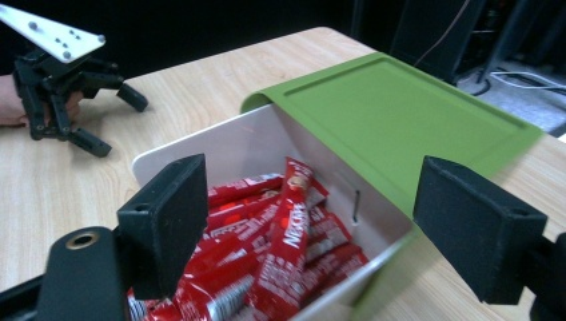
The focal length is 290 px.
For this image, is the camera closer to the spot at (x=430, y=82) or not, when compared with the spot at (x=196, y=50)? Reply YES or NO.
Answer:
YES
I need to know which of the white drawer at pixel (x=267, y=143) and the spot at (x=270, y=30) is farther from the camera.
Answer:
The spot at (x=270, y=30)
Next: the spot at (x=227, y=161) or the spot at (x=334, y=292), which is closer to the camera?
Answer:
The spot at (x=334, y=292)
